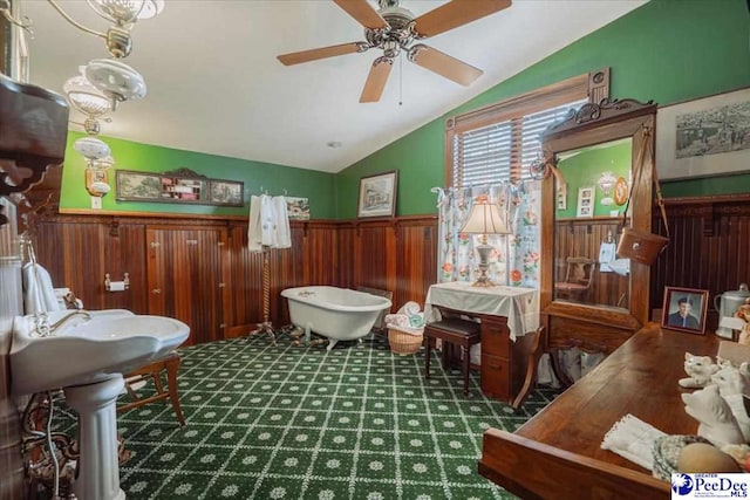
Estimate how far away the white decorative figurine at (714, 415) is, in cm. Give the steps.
Opposite edges: (681, 394), (747, 442)
Physical size ≈ 16.6 cm
Size in the image = √((747 - 681)² + (442 - 394)²) = 82 px
Focal length ≈ 320 px
Depth = focal length × physical size / size in the image = 320 × 16.6 / 82 = 64.8 cm
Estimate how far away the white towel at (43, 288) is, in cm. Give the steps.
Opposite edges: (31, 261), (31, 314)
Physical size ≈ 27.4 cm
Size in the image = 314 - 261 = 53 px
Depth = focal length × physical size / size in the image = 320 × 27.4 / 53 = 165.4 cm
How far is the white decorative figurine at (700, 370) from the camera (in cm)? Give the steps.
Opposite edges: (702, 355), (695, 388)
Physical size ≈ 10.0 cm
Size in the image = √((702 - 695)² + (388 - 355)²) = 34 px
Depth = focal length × physical size / size in the image = 320 × 10.0 / 34 = 94.1 cm
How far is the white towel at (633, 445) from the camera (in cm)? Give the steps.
Opposite edges: (602, 439), (654, 463)
Physical size ≈ 13.3 cm
Size in the image = √((654 - 602)² + (463 - 439)²) = 57 px
Depth = focal length × physical size / size in the image = 320 × 13.3 / 57 = 74.7 cm
